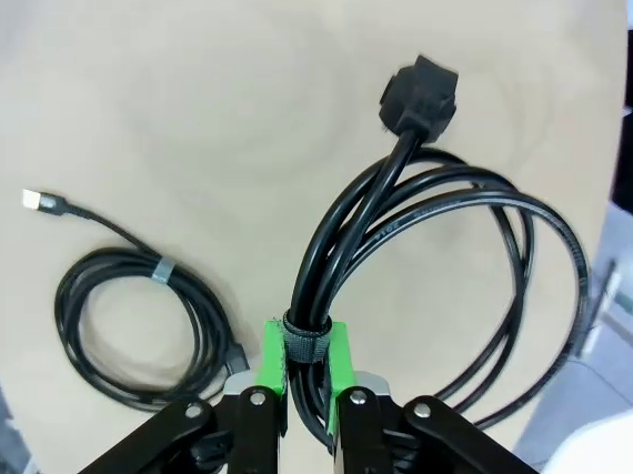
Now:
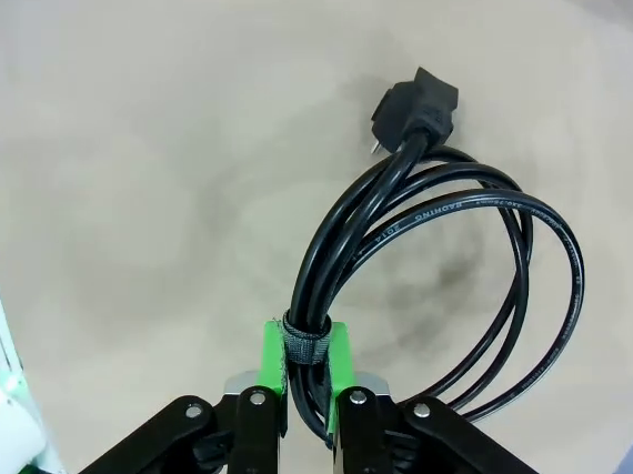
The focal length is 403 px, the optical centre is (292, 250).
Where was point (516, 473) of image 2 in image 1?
on the gripper
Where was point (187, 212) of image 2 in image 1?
out of view
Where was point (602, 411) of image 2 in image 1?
[547, 144]
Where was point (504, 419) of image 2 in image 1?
hidden
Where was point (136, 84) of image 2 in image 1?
out of view
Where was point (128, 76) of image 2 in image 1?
out of view
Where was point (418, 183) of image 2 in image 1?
moved
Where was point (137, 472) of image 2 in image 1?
on the gripper
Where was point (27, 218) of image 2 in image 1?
out of view
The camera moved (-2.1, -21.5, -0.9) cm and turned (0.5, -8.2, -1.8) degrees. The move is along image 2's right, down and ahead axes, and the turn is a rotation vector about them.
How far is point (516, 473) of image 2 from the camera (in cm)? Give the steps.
Same point in image 1: it moves with the camera, so can't triangulate
Estimated depth ≈ 7.6 cm
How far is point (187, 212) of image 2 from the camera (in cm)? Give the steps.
Same point in image 1: out of view, so can't triangulate
Estimated depth ≈ 21.8 cm
